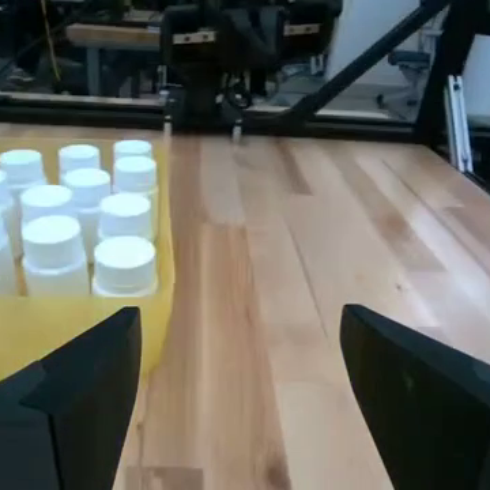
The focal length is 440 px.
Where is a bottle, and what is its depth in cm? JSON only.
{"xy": [56, 260], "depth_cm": 26.4}
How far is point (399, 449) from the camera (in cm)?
8.0
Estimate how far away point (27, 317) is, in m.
0.23
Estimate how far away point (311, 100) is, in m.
0.68
